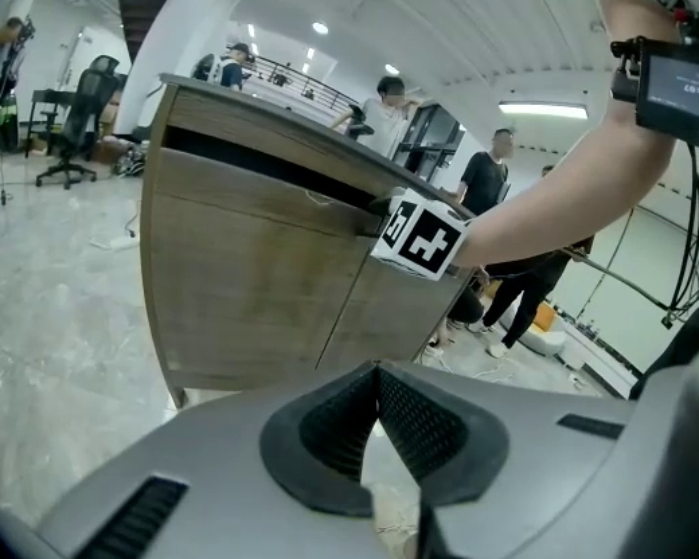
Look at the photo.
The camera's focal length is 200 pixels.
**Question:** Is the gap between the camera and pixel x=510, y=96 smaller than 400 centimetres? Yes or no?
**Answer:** yes

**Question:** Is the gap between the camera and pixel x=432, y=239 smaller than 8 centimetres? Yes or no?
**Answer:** no

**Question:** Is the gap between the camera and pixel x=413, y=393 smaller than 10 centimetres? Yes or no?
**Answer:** yes

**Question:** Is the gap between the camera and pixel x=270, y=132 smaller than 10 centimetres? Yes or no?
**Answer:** no

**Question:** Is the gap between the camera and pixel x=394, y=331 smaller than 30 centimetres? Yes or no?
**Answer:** no

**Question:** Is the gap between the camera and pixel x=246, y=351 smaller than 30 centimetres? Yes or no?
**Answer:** no

